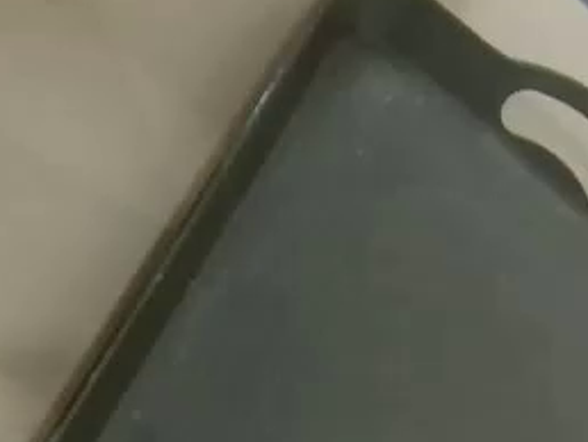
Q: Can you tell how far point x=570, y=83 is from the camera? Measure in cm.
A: The distance from the camera to point x=570, y=83 is 37 cm.
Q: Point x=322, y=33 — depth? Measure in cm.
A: From the lens, point x=322, y=33 is about 34 cm away.
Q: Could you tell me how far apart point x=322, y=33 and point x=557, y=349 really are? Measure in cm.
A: The distance of point x=322, y=33 from point x=557, y=349 is about 18 cm.
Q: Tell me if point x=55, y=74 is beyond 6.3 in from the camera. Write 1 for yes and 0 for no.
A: 1
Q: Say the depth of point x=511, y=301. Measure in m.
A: Along the camera's viewing axis, point x=511, y=301 is 0.37 m out.
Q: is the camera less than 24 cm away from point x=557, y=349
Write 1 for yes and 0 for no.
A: 0
